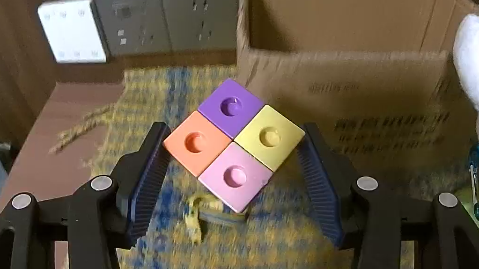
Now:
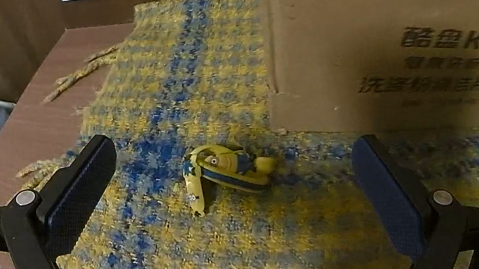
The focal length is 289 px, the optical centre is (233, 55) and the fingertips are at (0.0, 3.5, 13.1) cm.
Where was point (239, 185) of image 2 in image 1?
[225, 222]
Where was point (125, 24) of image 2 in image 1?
[114, 85]
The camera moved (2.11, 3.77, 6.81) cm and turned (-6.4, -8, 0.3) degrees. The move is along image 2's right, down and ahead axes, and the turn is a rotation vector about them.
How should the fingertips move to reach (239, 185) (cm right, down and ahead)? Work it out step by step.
Match in image 1: (225, 222)
Lens distortion: too large to triangulate
Depth ~ 15.1 cm
Right of the camera ~ 0.4 cm
Down from the camera ~ 7.4 cm
Offset = (right, down, depth) - fingertips = (0.4, 7.4, 15.1) - (0.0, 3.5, 13.1) = (0.4, 3.9, 2.0) cm
If I closed now, would that point be between the fingertips? no
